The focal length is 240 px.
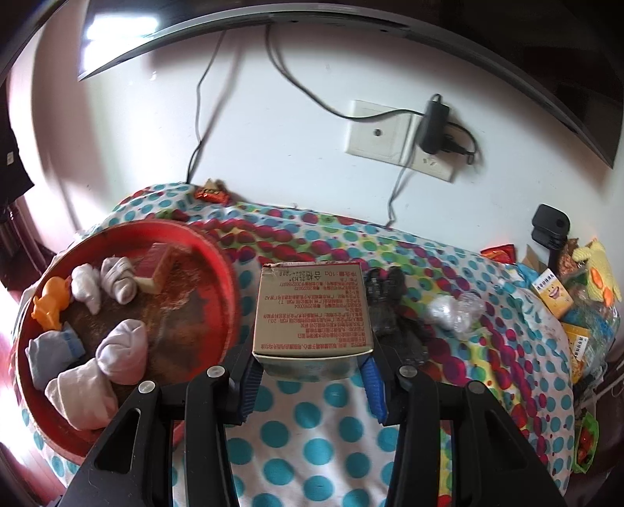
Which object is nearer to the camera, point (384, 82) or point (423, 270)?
point (384, 82)

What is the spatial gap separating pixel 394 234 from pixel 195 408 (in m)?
0.386

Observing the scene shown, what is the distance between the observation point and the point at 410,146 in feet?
0.973

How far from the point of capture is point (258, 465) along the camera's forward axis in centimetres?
13.8

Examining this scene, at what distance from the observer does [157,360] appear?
0.188 m

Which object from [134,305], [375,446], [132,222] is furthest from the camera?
[132,222]

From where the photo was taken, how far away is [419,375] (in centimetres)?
7.1

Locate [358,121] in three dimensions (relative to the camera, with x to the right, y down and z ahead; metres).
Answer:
(0.067, -0.204, 0.293)

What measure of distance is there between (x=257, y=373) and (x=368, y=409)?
148 mm

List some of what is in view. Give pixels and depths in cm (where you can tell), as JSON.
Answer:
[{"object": "bench", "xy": [312, 449], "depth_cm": 15.3}, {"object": "orange plastic toy", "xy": [51, 300]}]

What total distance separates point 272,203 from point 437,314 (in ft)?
1.062

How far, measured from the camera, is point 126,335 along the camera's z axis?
0.160 metres

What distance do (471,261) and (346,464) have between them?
14.94 inches

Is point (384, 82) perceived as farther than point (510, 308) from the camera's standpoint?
No

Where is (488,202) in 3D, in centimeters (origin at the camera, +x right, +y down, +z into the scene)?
(30.5, -10.8, 32.2)

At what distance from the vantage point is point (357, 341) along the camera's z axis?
8.5 centimetres

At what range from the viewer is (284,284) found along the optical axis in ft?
0.324

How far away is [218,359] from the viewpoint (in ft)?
0.666
